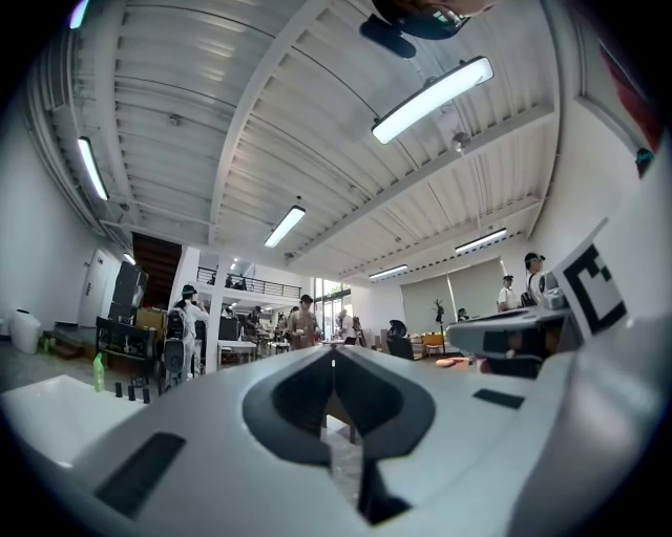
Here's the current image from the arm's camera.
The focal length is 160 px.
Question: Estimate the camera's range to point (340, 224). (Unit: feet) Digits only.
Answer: 8.5

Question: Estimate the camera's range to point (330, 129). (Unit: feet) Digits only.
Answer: 4.2

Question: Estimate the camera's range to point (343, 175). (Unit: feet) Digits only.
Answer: 5.9

